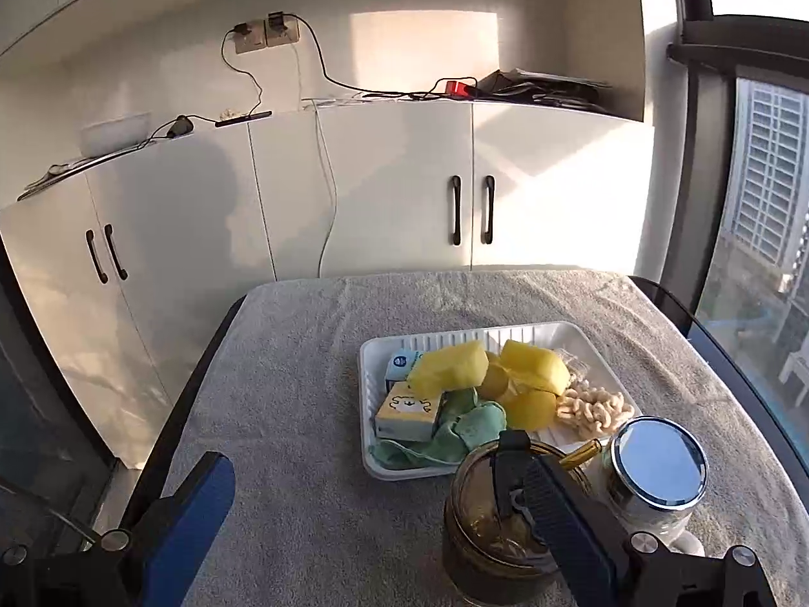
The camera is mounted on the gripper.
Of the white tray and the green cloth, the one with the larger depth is the white tray.
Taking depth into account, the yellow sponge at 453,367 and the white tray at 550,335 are 18.8 centimeters apart.
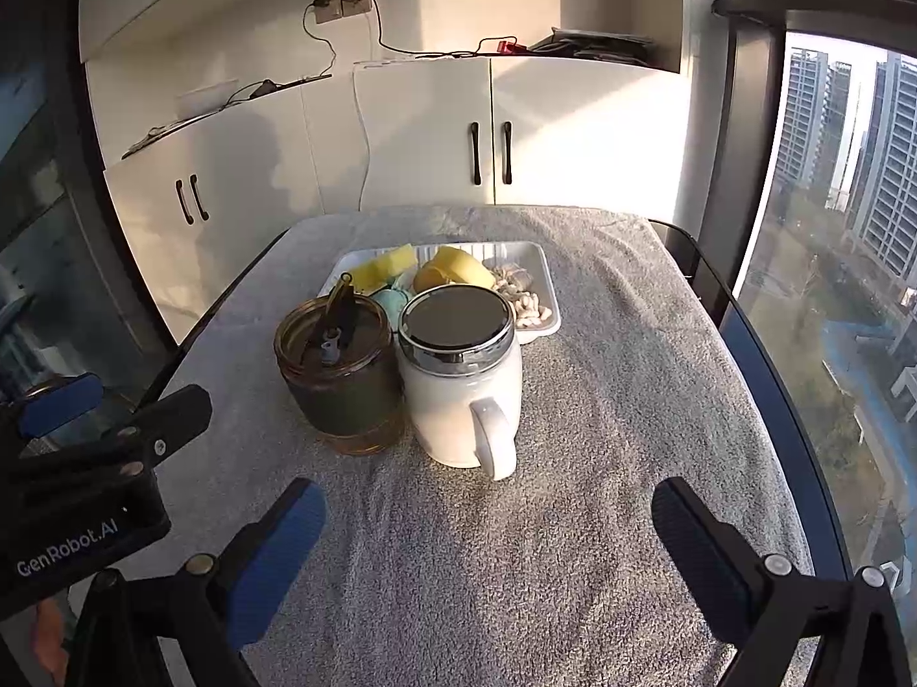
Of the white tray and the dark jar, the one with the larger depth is the white tray.
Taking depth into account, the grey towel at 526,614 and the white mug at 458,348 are 17.6 centimeters apart.
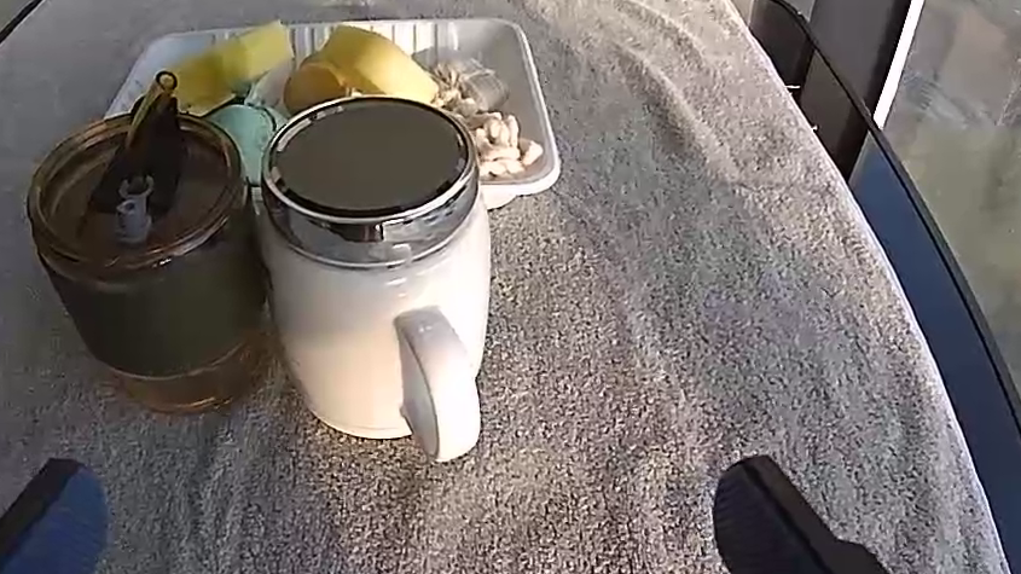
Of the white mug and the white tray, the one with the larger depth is the white tray.
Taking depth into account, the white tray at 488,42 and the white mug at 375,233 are 31.6 centimeters apart.
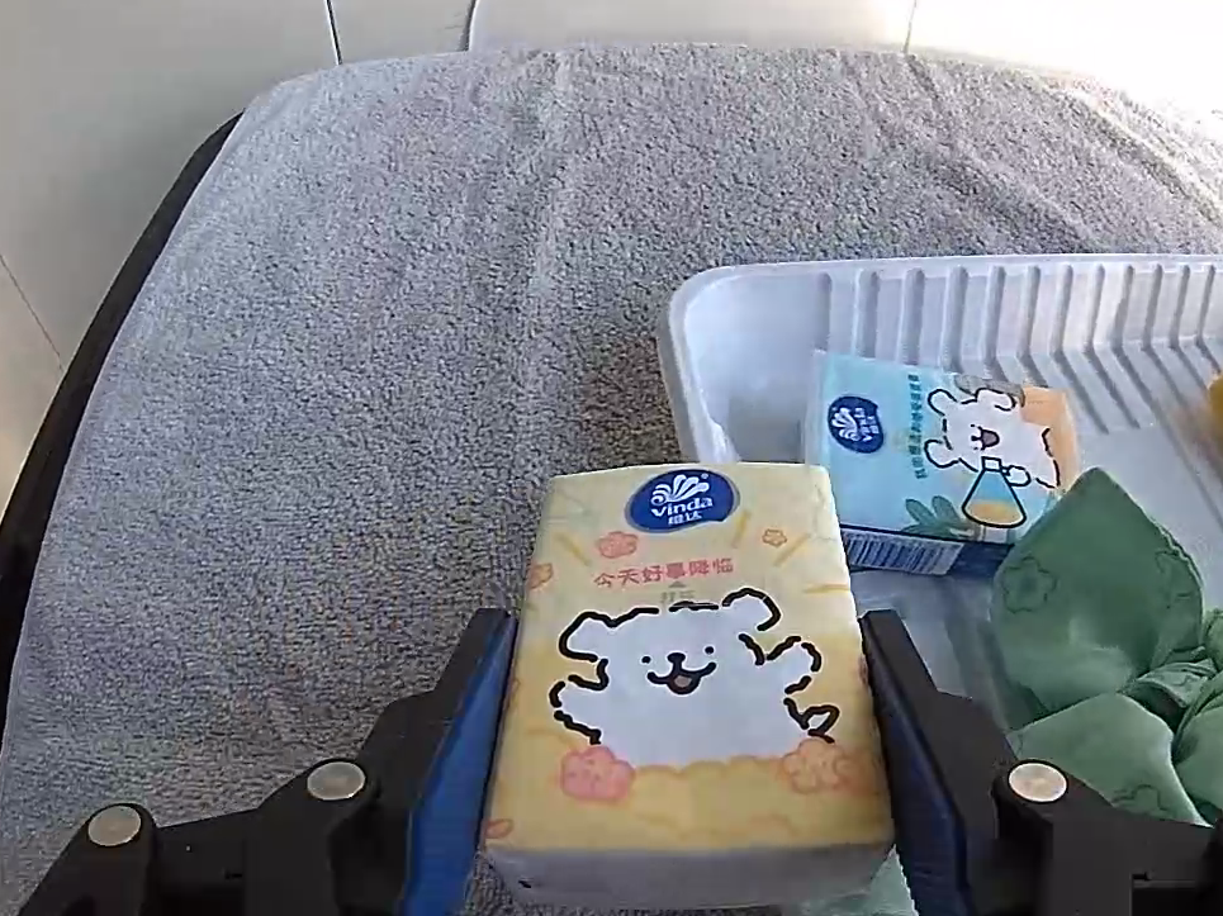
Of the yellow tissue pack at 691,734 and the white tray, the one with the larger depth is the white tray.
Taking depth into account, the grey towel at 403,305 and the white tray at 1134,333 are 25.8 centimeters apart.
